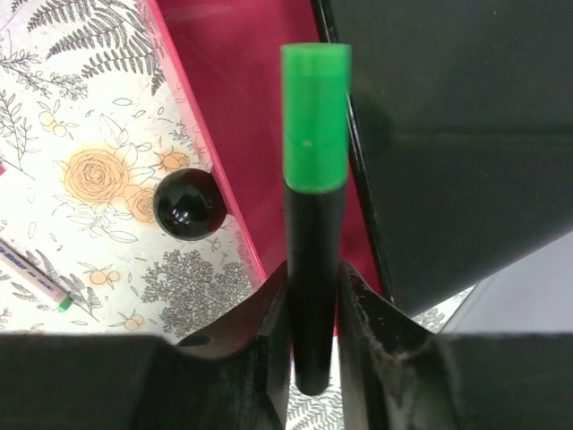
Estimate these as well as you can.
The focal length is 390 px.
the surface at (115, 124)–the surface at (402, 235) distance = 22.7 centimetres
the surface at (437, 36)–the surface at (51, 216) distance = 27.7 centimetres
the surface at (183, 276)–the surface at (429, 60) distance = 25.3 centimetres
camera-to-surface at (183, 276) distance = 32.8 centimetres
